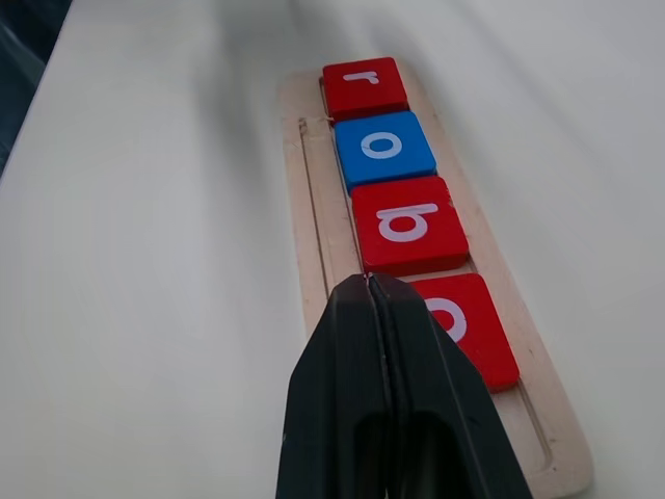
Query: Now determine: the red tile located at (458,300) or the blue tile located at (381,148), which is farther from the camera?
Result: The blue tile is the more distant one.
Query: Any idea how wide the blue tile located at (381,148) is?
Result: Somewhere near 31 mm.
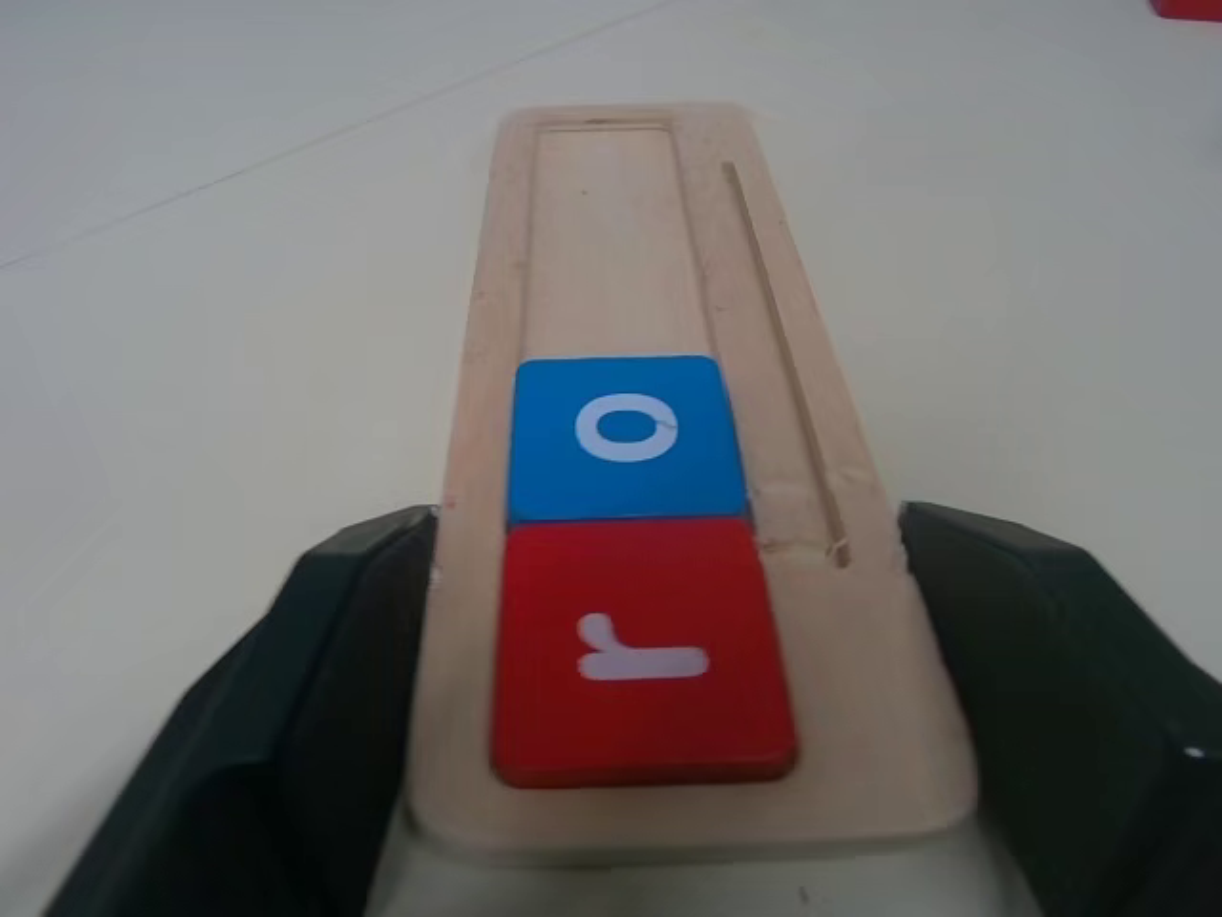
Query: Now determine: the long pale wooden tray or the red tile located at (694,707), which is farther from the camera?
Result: The long pale wooden tray is the more distant one.
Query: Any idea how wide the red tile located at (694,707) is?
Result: Somewhere near 31 mm.
